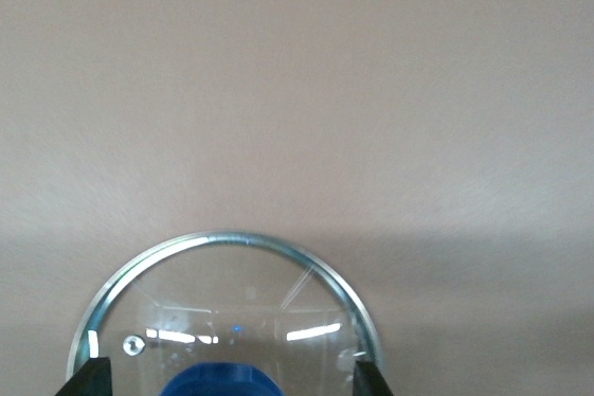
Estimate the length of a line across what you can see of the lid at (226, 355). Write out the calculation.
Real size ≈ 17.3 cm
Edges: (70, 355), (380, 355)
Size in the image = 380 - 70 = 310 px
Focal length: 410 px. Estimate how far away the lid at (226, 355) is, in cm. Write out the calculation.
Distance from the camera = focal length * real size / size in the image = 410 * 17.3 / 310 = 22.9 cm
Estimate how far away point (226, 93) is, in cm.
23.1
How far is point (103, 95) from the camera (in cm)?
23.1
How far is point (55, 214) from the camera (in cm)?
23.0
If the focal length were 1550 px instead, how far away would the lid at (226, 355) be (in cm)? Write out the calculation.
Distance from the camera = focal length * real size / size in the image = 1550 * 17.3 / 310 = 86.5 cm
